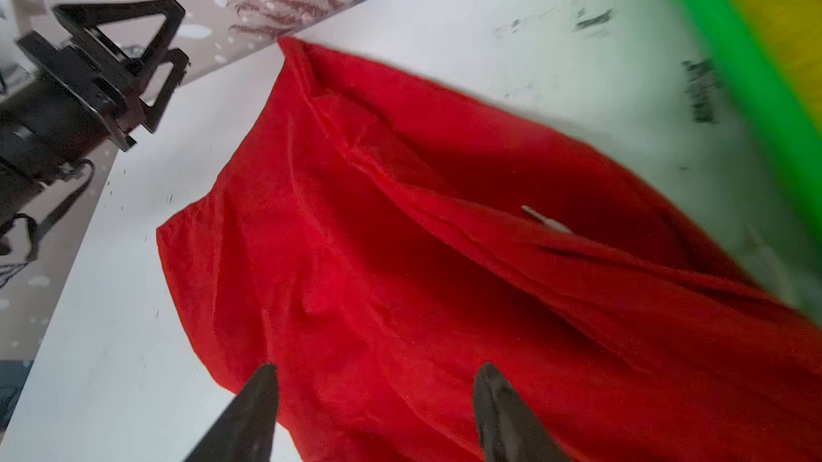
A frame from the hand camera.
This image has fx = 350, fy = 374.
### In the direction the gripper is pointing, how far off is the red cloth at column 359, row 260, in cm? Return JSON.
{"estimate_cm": 14.2}

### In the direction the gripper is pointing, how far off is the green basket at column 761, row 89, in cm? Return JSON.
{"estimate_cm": 7.3}

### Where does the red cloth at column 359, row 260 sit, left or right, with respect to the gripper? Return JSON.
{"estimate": "left"}

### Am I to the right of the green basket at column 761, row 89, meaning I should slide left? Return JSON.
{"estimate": false}

